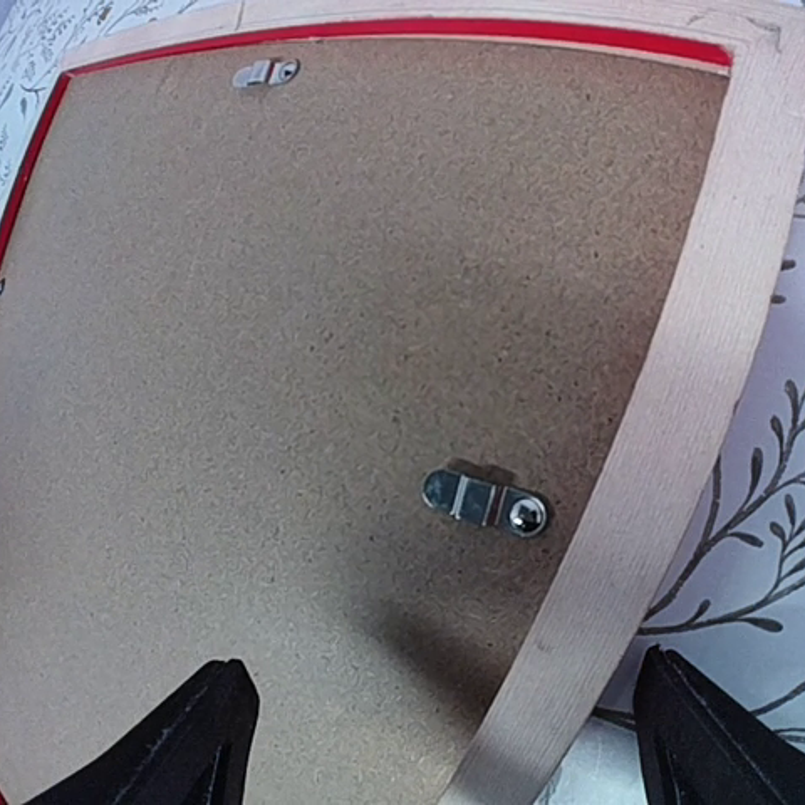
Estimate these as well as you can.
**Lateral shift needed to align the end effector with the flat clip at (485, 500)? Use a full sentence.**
The lateral shift required before the jaws line up with the flat clip at (485, 500) is 0.8 centimetres to the right.

